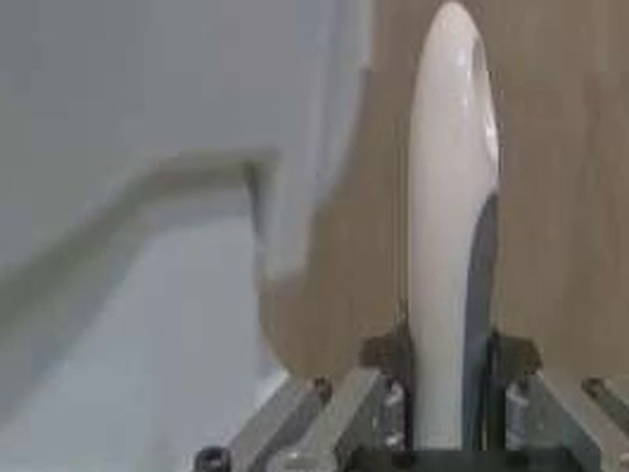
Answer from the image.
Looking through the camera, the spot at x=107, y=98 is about 225 millimetres away.
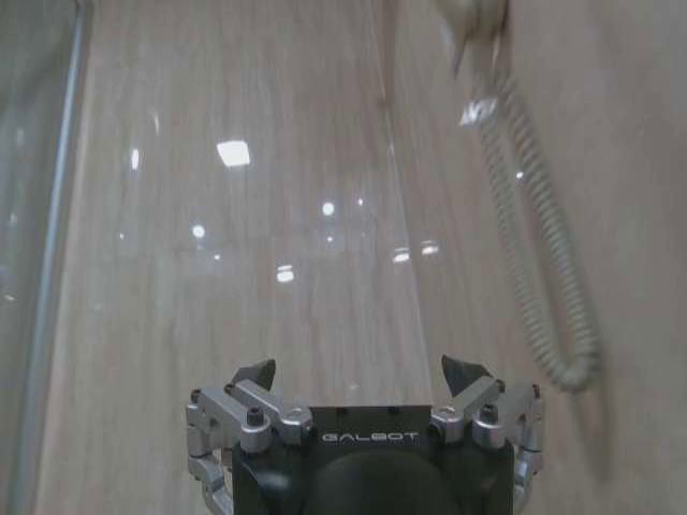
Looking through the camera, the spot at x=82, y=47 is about 1013 millimetres away.
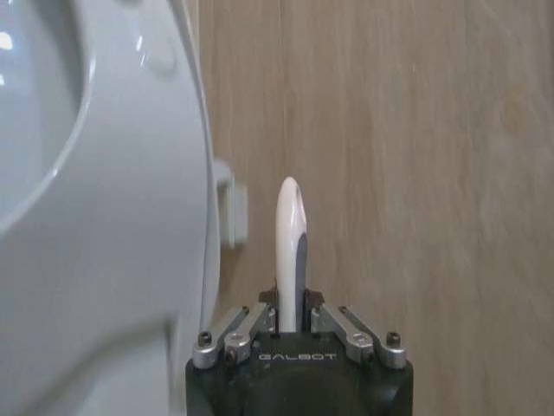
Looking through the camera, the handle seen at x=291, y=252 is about 189 millimetres away.
